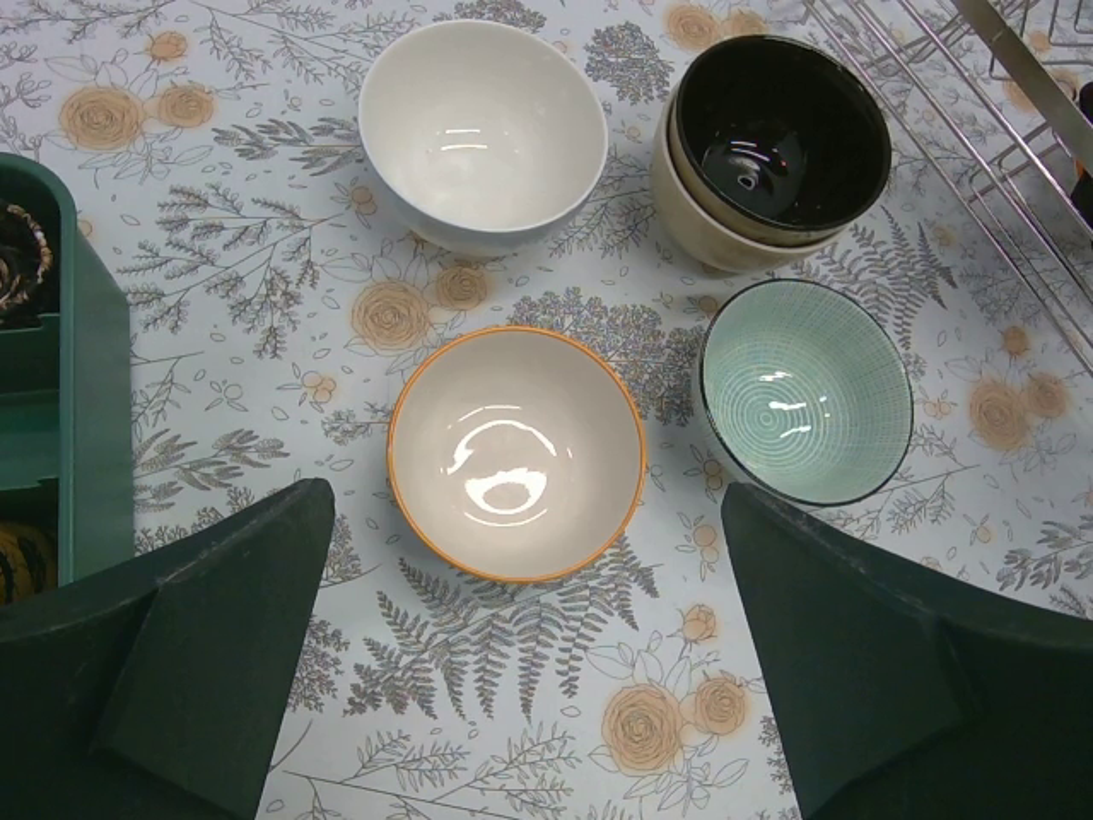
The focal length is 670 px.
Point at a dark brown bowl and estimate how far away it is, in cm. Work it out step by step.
Position in the image: (783, 140)
Endpoints: (700, 55), (852, 220)
Span in the image = sqrt((852 - 700)^2 + (220 - 55)^2) = 224 px
True span ≈ 11.0 cm
Depth = focal length * true span / span in the image = 670 * 11.0 / 224 = 32.9 cm
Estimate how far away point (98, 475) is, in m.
0.246
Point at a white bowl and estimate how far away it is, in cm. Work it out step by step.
Position in the image: (484, 128)
Endpoints: (377, 173), (593, 93)
Span in the image = sqrt((593 - 377)^2 + (173 - 93)^2) = 230 px
True span ≈ 11.3 cm
Depth = focal length * true span / span in the image = 670 * 11.3 / 230 = 32.9 cm
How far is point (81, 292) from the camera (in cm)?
24.5
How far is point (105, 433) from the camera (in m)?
0.261
